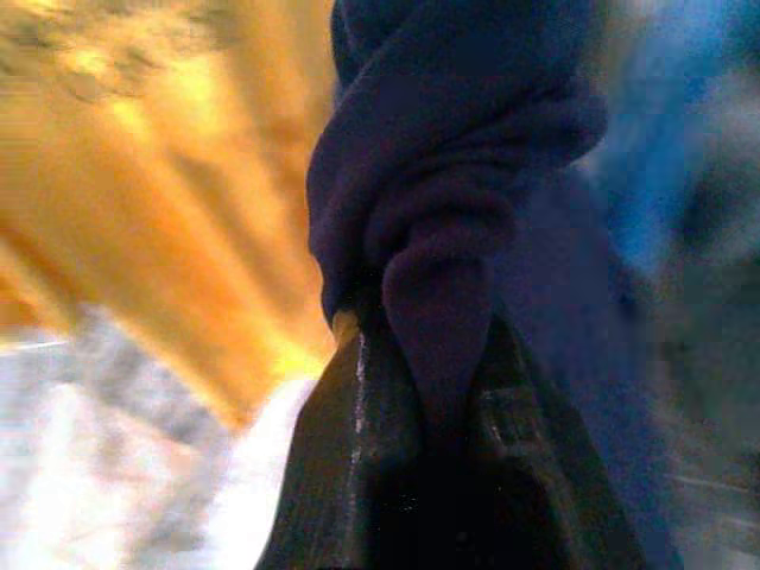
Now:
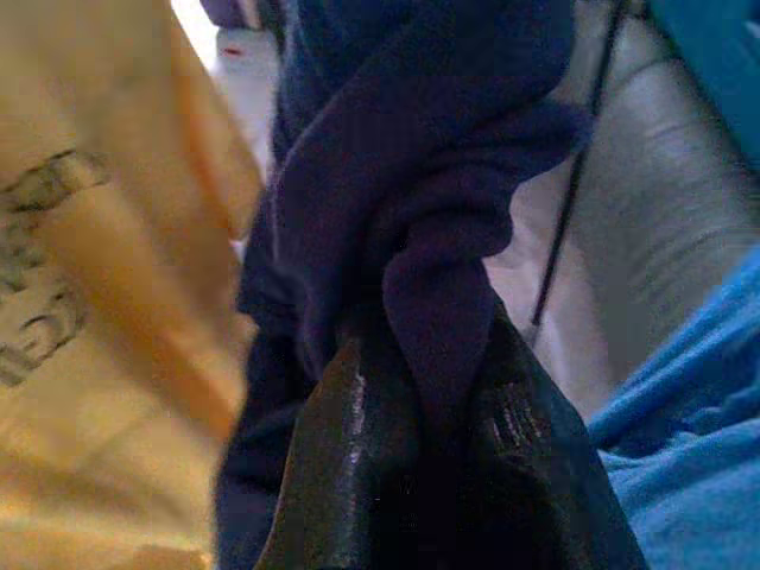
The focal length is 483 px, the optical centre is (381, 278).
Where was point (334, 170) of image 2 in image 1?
moved
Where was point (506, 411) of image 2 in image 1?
on the gripper
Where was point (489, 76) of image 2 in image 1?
on the gripper
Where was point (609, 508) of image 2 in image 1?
on the gripper
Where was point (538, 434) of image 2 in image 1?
on the gripper
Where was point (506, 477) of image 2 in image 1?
on the gripper
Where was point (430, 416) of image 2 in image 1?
on the gripper
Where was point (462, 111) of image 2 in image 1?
on the gripper
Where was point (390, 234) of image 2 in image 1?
on the gripper
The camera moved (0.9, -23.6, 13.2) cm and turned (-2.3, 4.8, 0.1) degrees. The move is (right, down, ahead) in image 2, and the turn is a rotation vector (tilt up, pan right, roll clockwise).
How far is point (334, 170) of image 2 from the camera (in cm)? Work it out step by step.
In image 1: it moved, so can't triangulate
Depth by eye ≈ 7.7 cm
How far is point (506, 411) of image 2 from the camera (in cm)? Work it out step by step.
In image 1: it moves with the camera, so can't triangulate
Depth by eye ≈ 6.1 cm
